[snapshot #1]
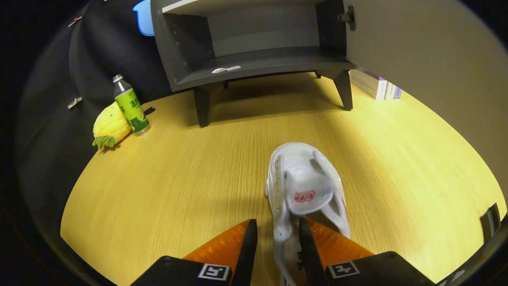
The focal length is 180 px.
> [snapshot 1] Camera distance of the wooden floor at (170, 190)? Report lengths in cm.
25.6 cm
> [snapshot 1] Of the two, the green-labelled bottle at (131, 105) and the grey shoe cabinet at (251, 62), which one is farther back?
The green-labelled bottle
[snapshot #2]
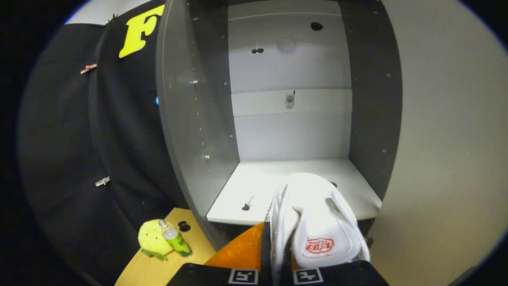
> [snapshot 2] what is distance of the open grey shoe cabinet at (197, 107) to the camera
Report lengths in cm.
31.7 cm
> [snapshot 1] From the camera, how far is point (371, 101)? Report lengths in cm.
36.4 cm
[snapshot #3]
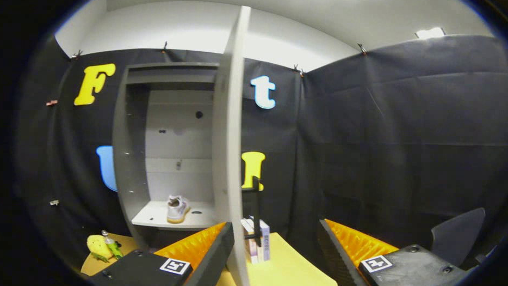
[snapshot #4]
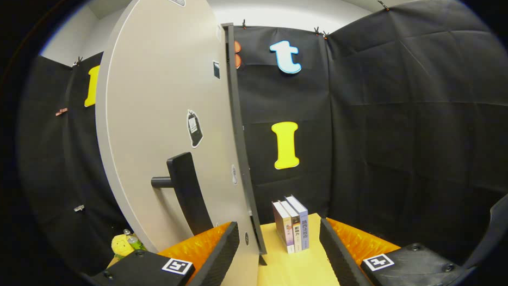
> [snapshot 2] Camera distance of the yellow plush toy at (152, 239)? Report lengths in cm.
46.1 cm
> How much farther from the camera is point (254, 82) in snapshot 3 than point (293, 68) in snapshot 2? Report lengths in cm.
66.9 cm
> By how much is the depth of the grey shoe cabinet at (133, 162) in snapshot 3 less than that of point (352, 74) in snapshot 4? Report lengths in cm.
19.9 cm
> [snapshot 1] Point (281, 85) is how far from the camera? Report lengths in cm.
52.6 cm
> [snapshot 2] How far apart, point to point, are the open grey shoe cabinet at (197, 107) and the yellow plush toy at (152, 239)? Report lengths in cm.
53.8 cm
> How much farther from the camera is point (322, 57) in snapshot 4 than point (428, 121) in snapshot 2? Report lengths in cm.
80.3 cm
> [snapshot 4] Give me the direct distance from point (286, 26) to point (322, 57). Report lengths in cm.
33.9 cm
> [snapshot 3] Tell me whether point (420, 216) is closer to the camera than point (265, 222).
Yep
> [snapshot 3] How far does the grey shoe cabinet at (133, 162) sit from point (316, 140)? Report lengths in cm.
101.8 cm
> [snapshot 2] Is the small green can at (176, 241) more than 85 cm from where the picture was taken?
Nope
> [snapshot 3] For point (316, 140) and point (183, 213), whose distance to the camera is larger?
Point (316, 140)
